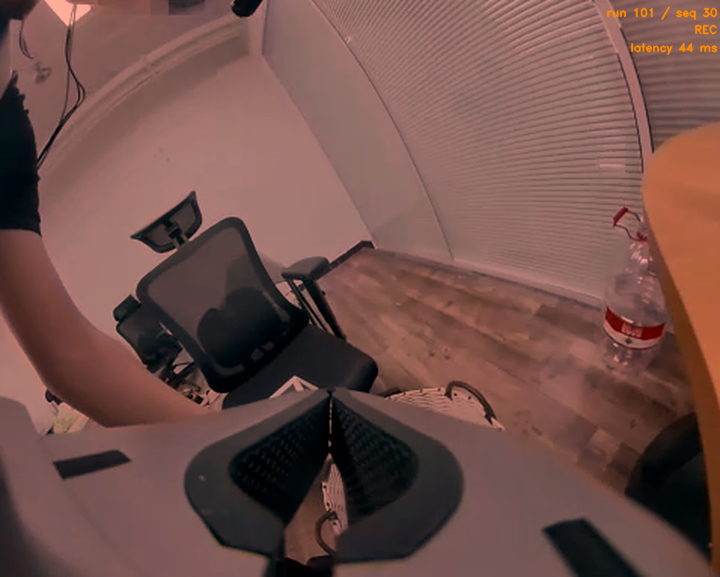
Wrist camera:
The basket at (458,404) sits 0.46 m from the camera.
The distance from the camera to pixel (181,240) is 0.82 m.
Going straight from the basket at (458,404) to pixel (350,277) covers 1.87 m.
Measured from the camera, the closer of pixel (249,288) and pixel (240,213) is pixel (249,288).
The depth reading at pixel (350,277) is 2.27 m.
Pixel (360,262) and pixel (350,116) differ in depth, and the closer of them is pixel (350,116).
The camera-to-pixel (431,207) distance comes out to 1.40 m.
